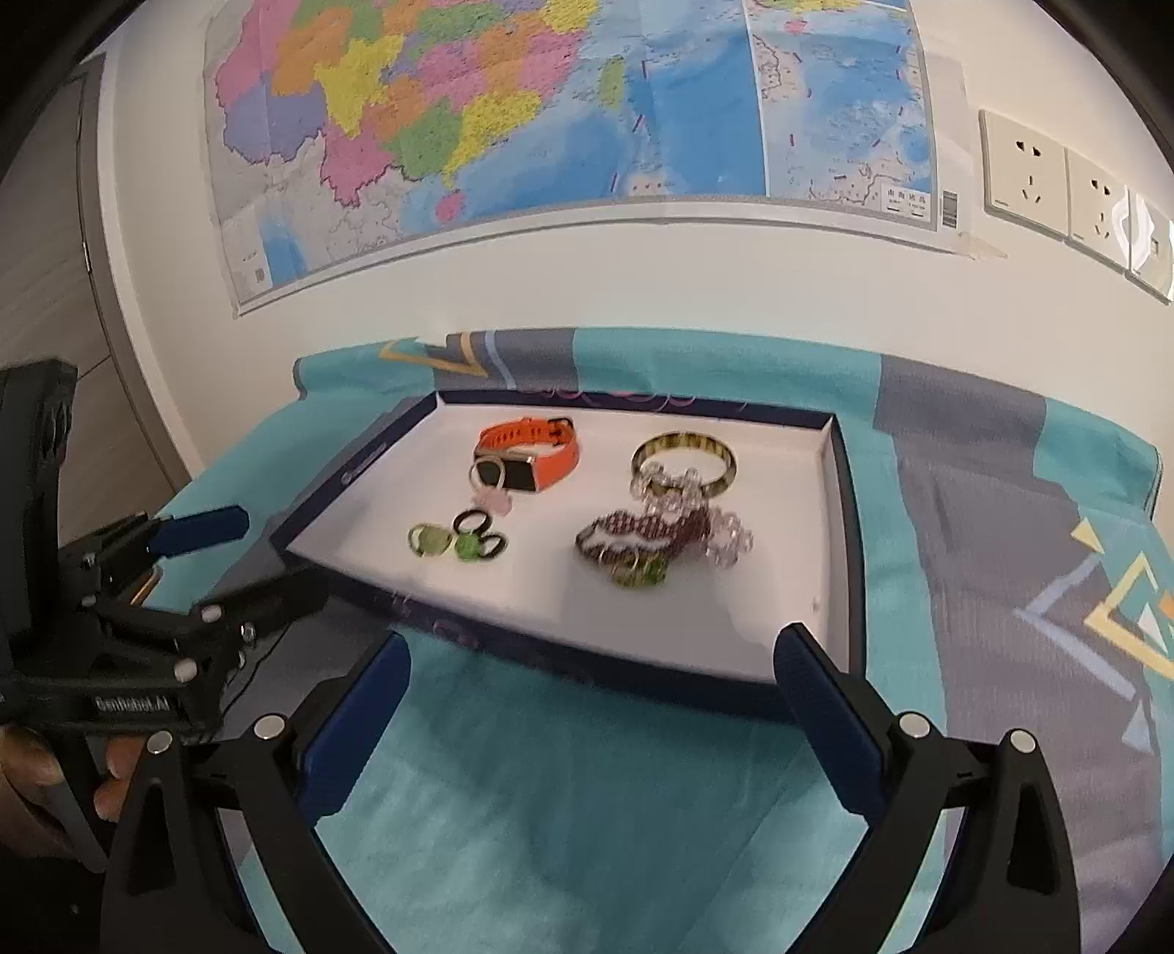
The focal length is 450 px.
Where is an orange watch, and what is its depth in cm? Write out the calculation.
Position in the image: (495, 459)
Edge pixels: (473, 454), (579, 454)
Size in the image = 579 - 473 = 106 px
Real size ~ 6.4 cm
Distance = focal length * real size / size in the image = 450 * 6.4 / 106 = 27.2 cm
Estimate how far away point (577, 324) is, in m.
0.38
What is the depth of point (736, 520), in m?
0.21
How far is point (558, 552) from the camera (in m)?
0.23
